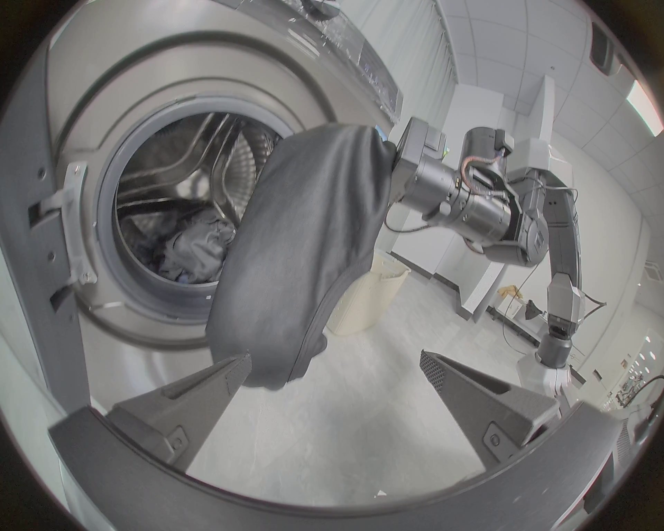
> Find the distance between the spot at column 464, row 320 and the camera. Use a full sentence.
From the viewpoint of this photo, the spot at column 464, row 320 is 57.2 inches away.
> How far into the scene is the spot at column 361, row 346, counting from the camera? Use a full sentence.
The z-distance from the camera to the spot at column 361, row 346 is 30.3 inches.
> How far off is the spot at column 304, row 289 from whoever took this picture? Use a full sentence.
The camera is separated from the spot at column 304, row 289 by 5.6 inches.
